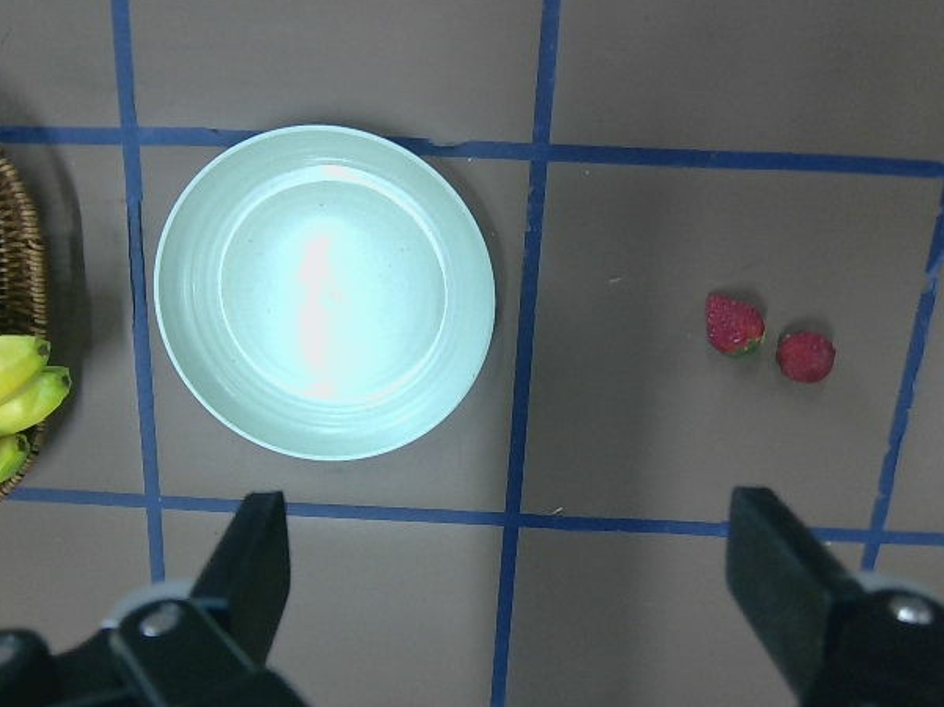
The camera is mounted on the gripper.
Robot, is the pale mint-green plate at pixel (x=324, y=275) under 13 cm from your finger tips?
No.
